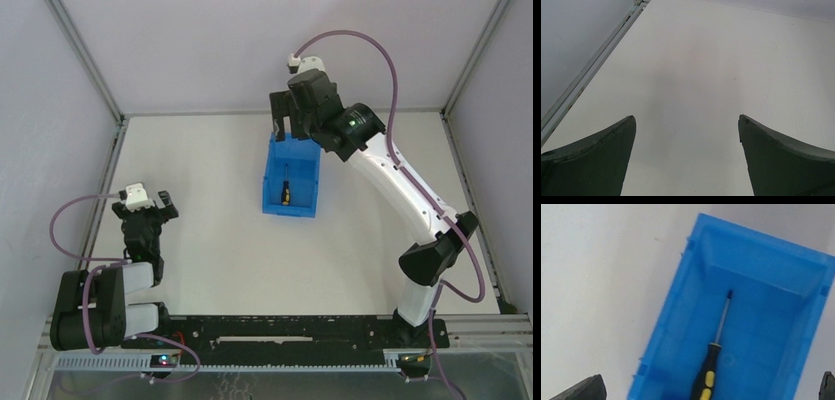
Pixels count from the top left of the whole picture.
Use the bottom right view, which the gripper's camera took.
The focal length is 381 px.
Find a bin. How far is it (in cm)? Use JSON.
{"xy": [774, 351], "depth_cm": 47.8}
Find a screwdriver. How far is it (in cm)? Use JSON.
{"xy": [708, 370], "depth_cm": 45.9}
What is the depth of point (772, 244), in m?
0.384
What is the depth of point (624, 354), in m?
0.486
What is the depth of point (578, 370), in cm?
48.6
